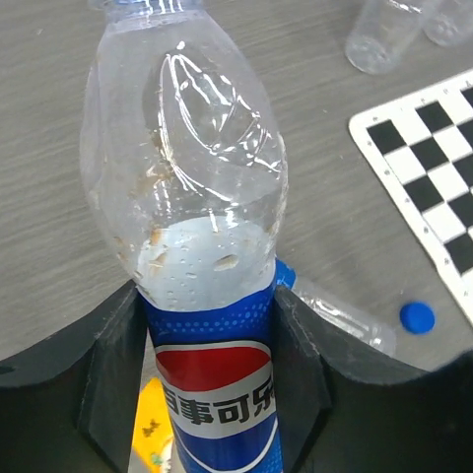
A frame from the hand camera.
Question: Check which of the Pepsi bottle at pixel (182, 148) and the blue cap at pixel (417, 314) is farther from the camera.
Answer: blue cap

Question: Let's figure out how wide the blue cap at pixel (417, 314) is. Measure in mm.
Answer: 33

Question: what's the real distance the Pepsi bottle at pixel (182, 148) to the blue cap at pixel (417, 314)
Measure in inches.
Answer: 14.9

